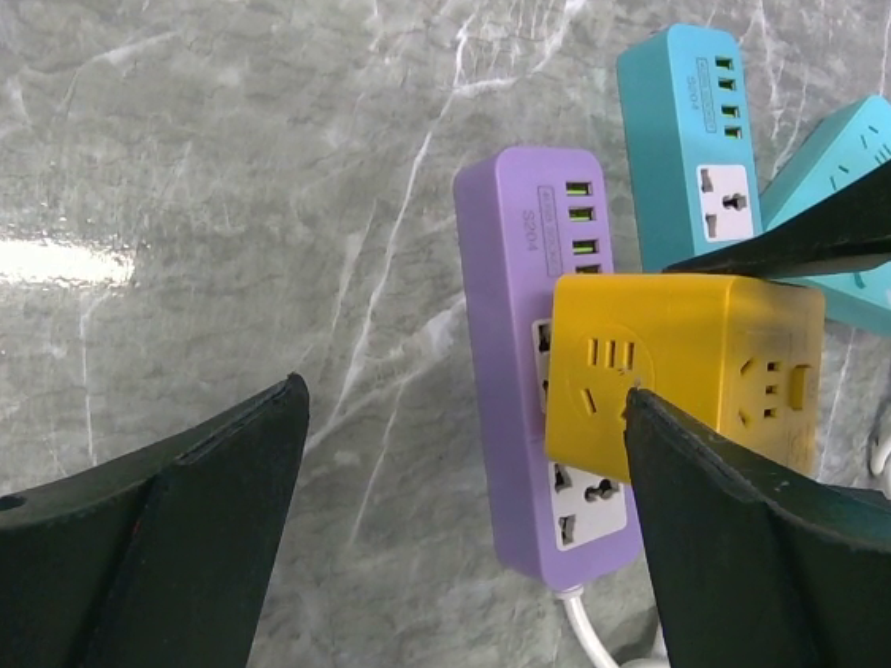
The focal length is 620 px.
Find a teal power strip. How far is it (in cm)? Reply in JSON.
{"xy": [684, 97], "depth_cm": 26.3}
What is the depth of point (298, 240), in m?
0.207
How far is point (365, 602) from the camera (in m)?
0.213
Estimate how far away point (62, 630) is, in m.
0.066
